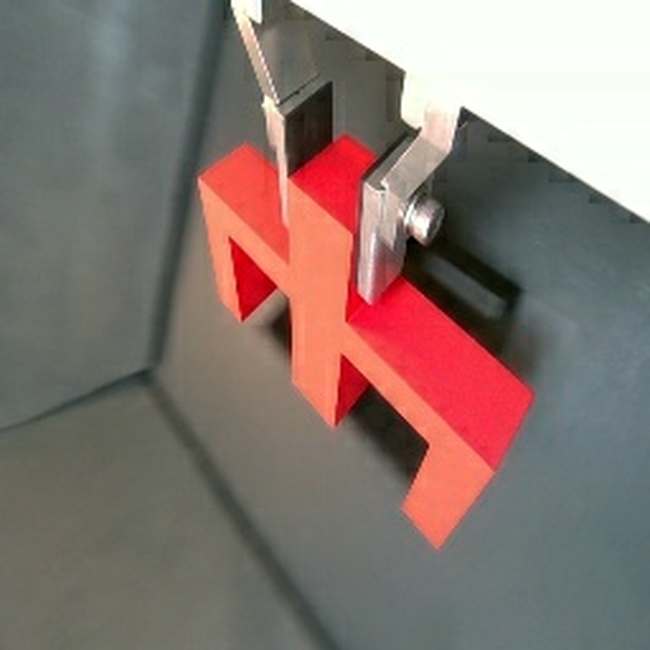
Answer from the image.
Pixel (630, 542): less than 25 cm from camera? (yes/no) Yes
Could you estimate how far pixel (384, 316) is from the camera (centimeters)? 15.2 cm
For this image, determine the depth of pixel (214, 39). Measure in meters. 0.308 m
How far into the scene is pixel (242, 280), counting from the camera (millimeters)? 215 mm
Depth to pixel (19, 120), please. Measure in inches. 12.3 in
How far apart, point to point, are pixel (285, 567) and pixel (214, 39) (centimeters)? 31.7 cm
